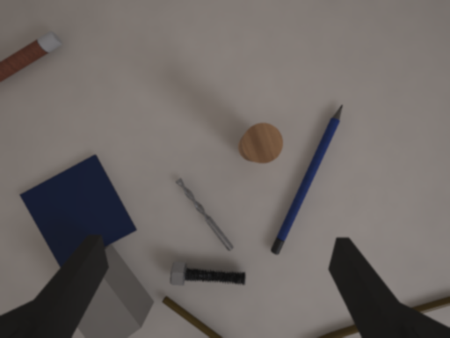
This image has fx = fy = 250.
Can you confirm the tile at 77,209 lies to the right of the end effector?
No.

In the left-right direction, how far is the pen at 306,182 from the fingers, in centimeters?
7.5 cm to the right.

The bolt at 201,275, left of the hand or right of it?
Left.

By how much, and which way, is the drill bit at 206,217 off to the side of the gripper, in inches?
0.5 in to the left.

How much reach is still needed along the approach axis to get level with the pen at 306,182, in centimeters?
12.1 cm.

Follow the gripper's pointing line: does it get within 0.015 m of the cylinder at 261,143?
No.

